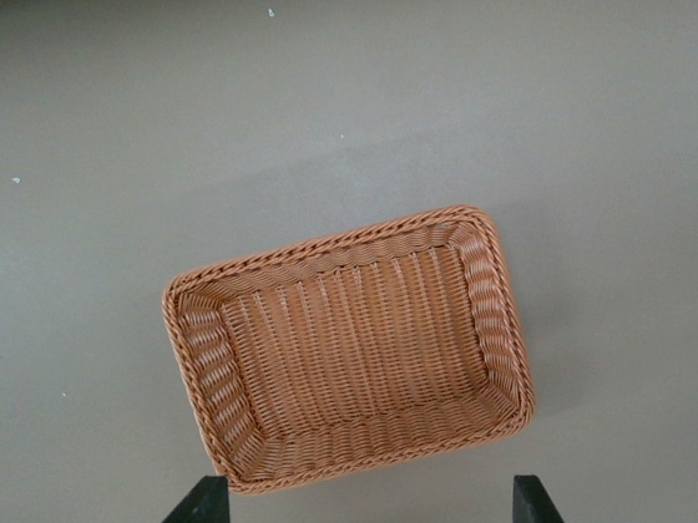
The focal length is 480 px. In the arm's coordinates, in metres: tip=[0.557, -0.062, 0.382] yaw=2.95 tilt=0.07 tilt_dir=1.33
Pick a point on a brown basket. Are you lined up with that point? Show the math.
Brown basket: at (364, 348)
Where the gripper would land: (394, 307)
Gap right in the picture ≈ -0.035 m
Gap up in the picture ≈ -0.046 m
Picture right, in the arm's axes = (cos(yaw), sin(yaw)) = (cos(2.95), sin(2.95)) = (-0.982, 0.190)
Picture up, in the arm's axes = (-sin(yaw), cos(yaw)) = (-0.190, -0.982)
Move = gap right · picture right + gap up · picture up = -0.035 · (-0.982, 0.190) + (-0.046) · (-0.190, -0.982) = (0.043, 0.039) m
Goal = tip + move = (0.557, -0.062) + (0.043, 0.039) = (0.600, -0.023) m
Distance to move = √(0.043² + 0.039²) = 0.058 m
Lined up (within 0.02 m)? 0.058 ≥ 0.02, so no
